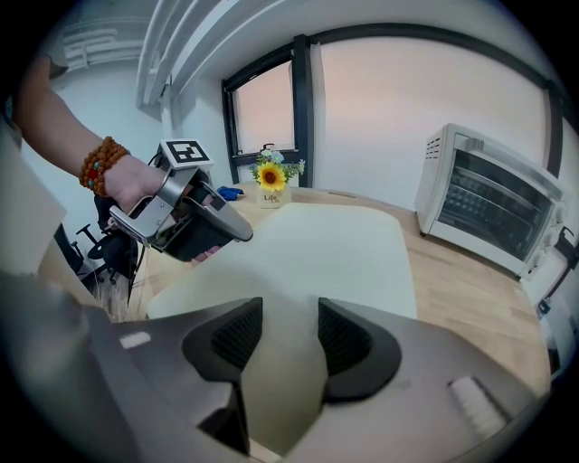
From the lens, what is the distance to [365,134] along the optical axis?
64.2cm

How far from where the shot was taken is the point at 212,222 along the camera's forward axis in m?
0.169

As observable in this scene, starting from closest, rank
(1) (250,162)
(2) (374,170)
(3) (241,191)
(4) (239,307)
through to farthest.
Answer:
1. (4) (239,307)
2. (3) (241,191)
3. (2) (374,170)
4. (1) (250,162)

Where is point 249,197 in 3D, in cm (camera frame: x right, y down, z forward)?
(-18.3, -15.0, 57.8)

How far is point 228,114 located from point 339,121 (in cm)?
111.7

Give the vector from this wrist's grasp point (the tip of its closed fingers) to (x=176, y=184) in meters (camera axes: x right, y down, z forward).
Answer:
(-0.125, -0.108, 0.020)

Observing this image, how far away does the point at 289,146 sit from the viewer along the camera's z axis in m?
0.965

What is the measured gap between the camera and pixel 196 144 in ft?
0.558

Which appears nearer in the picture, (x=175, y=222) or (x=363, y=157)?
(x=175, y=222)

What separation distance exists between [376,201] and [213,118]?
1572mm

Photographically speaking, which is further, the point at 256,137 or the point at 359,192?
the point at 256,137

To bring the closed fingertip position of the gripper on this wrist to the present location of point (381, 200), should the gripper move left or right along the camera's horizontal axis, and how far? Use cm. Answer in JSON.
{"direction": "right", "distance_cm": 59.0}

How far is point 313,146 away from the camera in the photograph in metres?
0.859

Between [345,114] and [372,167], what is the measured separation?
372 millimetres

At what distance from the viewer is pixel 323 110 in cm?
70.3

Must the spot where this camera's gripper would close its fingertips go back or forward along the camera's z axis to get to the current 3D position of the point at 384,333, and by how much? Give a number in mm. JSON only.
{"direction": "back", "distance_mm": 55}

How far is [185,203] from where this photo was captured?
0.149 m

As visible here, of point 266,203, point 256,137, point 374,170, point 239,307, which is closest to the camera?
point 239,307

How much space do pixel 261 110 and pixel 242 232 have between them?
1277 millimetres

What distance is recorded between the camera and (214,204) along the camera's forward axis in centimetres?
16.6

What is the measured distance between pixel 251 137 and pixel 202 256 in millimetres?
1350

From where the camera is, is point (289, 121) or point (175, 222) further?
point (289, 121)

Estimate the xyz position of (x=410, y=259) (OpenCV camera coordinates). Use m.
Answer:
(0.237, 0.055, 0.215)

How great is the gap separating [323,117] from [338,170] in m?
0.377

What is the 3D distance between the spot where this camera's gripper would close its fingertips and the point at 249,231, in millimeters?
116

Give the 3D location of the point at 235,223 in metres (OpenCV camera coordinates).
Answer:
(-0.077, -0.011, 0.184)

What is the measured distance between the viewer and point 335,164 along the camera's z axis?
84.4 centimetres
